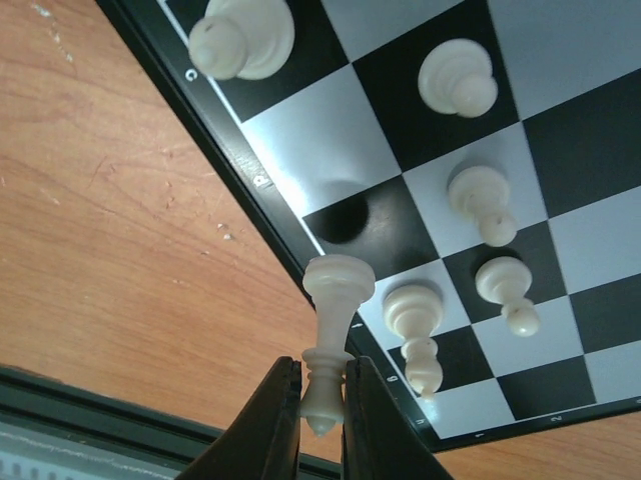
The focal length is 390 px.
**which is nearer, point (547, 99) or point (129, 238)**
Point (547, 99).

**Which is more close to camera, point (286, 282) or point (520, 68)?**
Point (520, 68).

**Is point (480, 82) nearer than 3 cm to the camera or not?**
No.

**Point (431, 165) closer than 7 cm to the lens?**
No.

